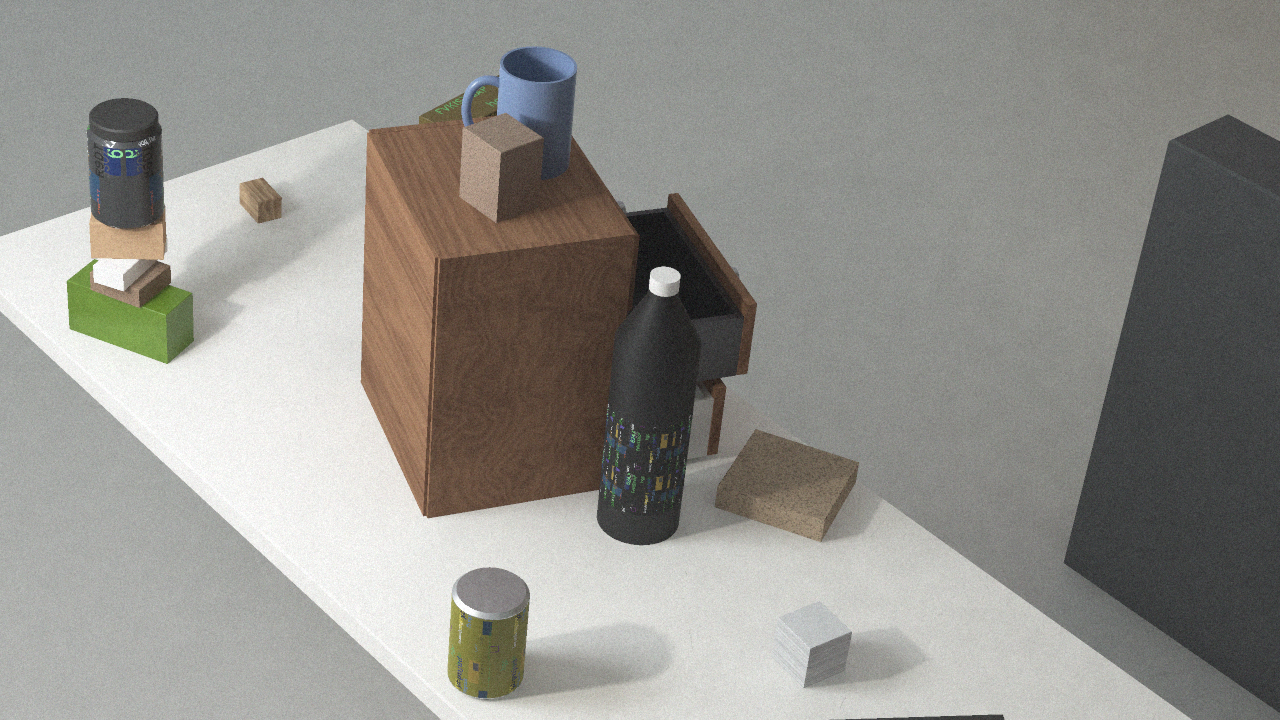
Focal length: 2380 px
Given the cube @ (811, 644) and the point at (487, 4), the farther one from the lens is the point at (487, 4).
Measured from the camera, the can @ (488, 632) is 2.2 m away.
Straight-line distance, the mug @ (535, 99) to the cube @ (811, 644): 0.6 m.
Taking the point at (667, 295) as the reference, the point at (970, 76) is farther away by 3.0 m.
